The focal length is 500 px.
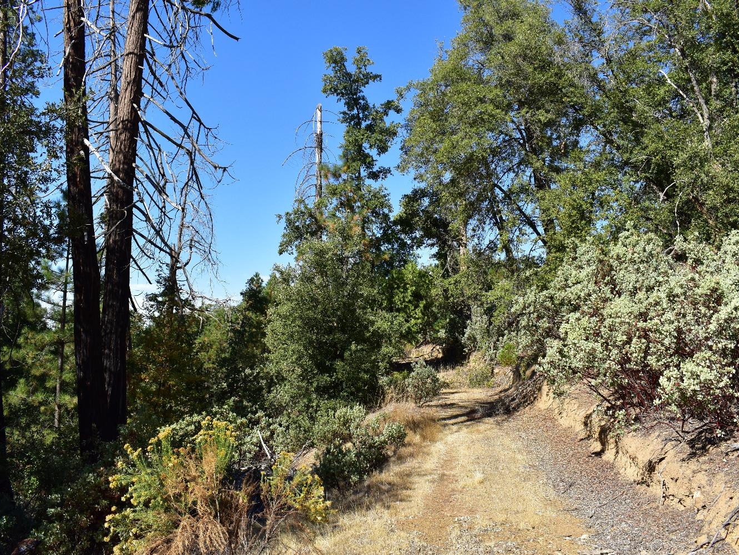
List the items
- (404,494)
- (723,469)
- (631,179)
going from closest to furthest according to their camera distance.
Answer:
(723,469)
(404,494)
(631,179)

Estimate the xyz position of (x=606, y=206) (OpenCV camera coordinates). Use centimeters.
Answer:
(616, -183, 1283)

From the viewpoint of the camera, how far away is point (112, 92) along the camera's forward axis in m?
8.19

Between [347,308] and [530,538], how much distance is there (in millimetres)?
6620

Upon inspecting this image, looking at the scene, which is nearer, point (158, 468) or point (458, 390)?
point (158, 468)

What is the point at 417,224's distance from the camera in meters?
22.8

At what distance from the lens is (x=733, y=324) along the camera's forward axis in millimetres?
5397

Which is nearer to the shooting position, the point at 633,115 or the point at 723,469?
the point at 723,469

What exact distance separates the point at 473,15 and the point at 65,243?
16.7 meters

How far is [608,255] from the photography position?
9032 millimetres

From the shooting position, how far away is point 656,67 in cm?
1463

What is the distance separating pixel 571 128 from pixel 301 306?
11.3m

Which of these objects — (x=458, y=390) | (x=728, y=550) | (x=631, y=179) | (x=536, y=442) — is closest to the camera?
(x=728, y=550)

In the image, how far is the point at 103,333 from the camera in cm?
729

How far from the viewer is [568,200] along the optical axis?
43.1 ft

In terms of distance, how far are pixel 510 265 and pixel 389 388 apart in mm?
6015

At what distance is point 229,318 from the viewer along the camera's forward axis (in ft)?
35.3

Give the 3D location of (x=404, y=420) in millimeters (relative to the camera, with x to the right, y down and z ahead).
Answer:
(790, 3170, 10996)

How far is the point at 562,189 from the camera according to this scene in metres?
13.9

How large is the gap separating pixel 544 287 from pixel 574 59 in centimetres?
801

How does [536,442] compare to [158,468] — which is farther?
[536,442]

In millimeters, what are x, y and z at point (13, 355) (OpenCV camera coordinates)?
(-9593, 2102, 13410)

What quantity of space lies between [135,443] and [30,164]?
384cm
